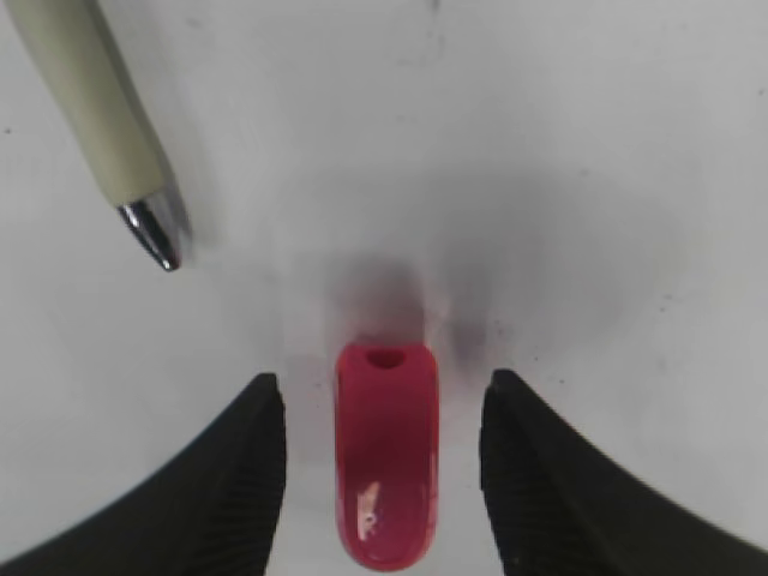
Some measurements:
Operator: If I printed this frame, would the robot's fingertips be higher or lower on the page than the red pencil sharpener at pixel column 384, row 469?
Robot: Higher.
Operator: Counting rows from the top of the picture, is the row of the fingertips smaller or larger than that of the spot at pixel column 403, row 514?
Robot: Smaller.
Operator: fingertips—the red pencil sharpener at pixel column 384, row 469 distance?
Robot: Roughly 18 millimeters.
